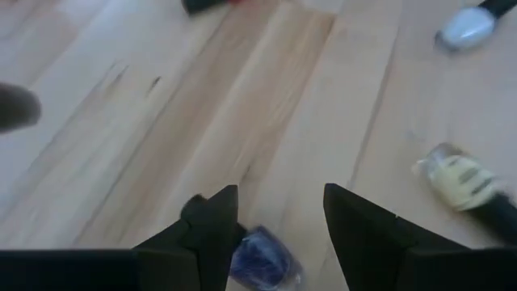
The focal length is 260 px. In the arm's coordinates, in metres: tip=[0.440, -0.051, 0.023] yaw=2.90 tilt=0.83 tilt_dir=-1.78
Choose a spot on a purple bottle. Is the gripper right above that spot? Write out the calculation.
Purple bottle: pixel (263, 259)
Where the gripper would land: (282, 214)
Error right in the picture ≈ -0.010 m
Error up in the picture ≈ -0.024 m
Picture right, in the arm's axes = (cos(yaw), sin(yaw)) = (cos(2.90), sin(2.90)) = (-0.971, 0.239)
Picture up, in the arm's axes = (-sin(yaw), cos(yaw)) = (-0.239, -0.971)
Move = error right · picture right + error up · picture up = -0.010 · (-0.971, 0.239) + (-0.024) · (-0.239, -0.971) = (0.015, 0.021) m
New position = tip + move = (0.440, -0.051) + (0.015, 0.021) = (0.455, -0.030) m
Length of the move = √(0.015² + 0.021²) = 0.026 m
Lined up (within 0.02 m)? 0.026 ≥ 0.02, so no
